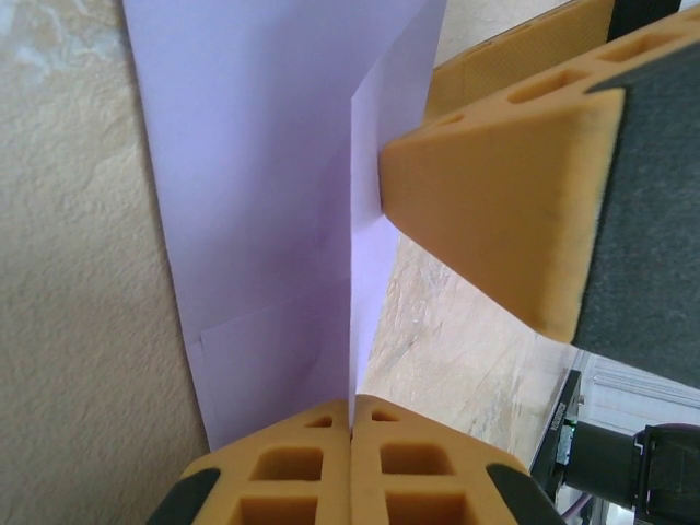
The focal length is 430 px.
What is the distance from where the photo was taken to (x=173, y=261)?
0.074 metres

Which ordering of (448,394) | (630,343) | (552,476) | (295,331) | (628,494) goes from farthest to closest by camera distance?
(552,476) > (628,494) > (448,394) > (295,331) > (630,343)

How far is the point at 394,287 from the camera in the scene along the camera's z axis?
137 millimetres

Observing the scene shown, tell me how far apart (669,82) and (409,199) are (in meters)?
0.042

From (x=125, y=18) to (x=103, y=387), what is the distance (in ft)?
0.186

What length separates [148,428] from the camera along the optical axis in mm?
74

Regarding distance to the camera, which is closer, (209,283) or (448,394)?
(209,283)

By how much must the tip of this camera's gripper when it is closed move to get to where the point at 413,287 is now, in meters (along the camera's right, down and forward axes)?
(0.023, -0.025, 0.055)

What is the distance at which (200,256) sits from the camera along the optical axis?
78 mm

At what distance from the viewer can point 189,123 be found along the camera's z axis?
0.074 metres

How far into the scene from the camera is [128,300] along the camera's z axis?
6.8 centimetres

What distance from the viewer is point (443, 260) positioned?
76 mm

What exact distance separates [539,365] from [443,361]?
0.664 feet

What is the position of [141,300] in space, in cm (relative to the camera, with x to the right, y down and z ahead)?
(-3.4, 0.7, 7.0)

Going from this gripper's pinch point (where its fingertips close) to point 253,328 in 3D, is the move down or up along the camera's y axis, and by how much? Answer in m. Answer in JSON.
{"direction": "up", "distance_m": 0.020}

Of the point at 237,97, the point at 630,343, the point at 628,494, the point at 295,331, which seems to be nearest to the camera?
the point at 630,343

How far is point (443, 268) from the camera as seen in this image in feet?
0.550

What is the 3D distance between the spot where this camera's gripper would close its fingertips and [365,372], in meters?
0.034

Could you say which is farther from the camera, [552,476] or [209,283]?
[552,476]

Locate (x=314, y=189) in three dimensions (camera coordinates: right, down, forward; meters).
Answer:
(-0.007, -0.016, 0.100)

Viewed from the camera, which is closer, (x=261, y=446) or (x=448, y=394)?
(x=261, y=446)

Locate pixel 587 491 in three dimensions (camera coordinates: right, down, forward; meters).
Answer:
(0.226, 0.216, 0.392)

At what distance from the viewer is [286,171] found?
9.2cm

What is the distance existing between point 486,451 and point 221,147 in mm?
69

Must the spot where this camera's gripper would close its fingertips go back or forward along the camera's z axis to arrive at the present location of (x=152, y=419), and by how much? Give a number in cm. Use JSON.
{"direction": "back", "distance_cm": 2.0}

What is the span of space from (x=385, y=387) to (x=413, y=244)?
4.9 cm

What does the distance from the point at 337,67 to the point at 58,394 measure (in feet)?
0.282
